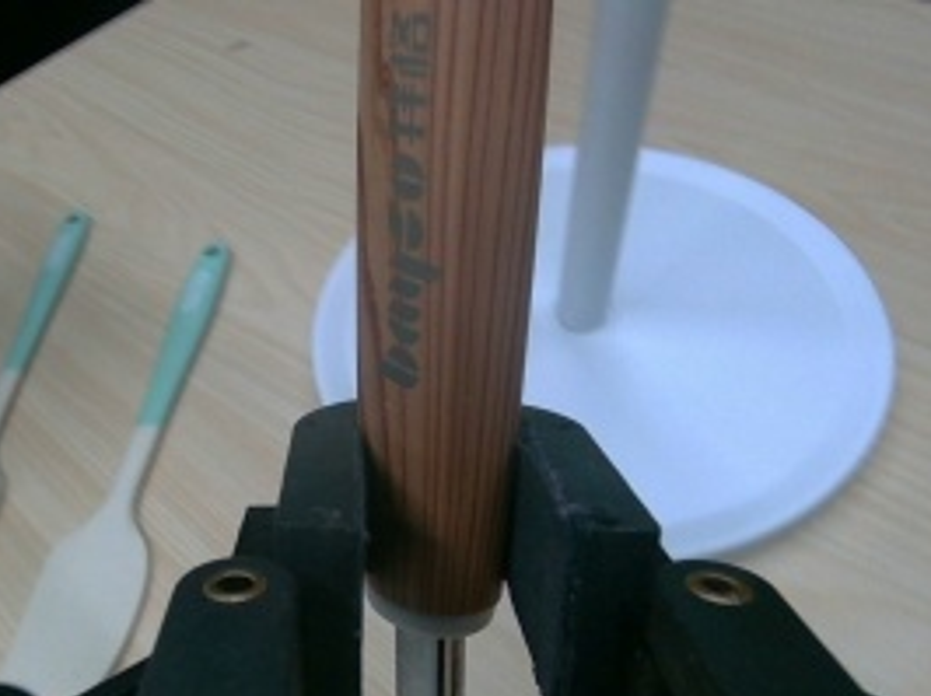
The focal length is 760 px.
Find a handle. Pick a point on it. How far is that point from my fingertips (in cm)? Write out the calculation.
Where the fingertips would meet: pixel (426, 463), depth ≈ 11.2 cm
Handle: pixel (453, 96), depth ≈ 7.4 cm
Ahead = object depth - fingertip depth = 7.4 - 11.2 = -3.8 cm
Right of the fingertips ≈ 0.0 cm
Down from the fingertips ≈ -3.8 cm
Straight-line distance = sqrt(ahead^2 + right^2 + down^2) = sqrt((-3.8)^2 + 0.0^2 + (-3.8)^2) = 5.4 cm
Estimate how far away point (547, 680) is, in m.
0.079
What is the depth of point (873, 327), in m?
0.266
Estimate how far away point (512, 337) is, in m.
0.085
